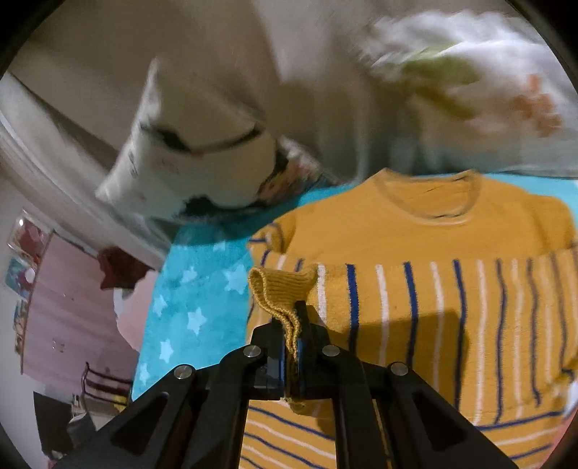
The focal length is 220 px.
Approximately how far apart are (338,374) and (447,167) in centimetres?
30.3

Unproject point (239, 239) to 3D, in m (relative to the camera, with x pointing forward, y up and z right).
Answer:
(0.372, 0.013, -0.079)

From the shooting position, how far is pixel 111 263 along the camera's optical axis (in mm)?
918

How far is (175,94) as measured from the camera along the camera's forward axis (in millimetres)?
159

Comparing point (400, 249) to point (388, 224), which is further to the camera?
point (388, 224)

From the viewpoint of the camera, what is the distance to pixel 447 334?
0.13 meters

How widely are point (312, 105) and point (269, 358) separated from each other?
283mm

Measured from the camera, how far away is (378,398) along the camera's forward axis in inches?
2.49

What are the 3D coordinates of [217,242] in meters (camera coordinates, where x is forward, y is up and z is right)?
(0.405, 0.009, -0.128)

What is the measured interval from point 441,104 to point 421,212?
0.12m

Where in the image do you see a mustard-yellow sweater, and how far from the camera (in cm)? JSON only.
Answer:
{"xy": [426, 231], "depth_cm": 19.5}

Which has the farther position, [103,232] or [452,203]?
[103,232]

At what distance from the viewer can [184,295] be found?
15.33 inches

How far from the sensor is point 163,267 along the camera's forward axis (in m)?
0.48

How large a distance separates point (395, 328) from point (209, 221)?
361mm

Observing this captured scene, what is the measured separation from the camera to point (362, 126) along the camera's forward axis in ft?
0.85

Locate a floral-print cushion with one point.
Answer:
[469,72]

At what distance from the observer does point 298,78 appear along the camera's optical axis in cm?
20.6
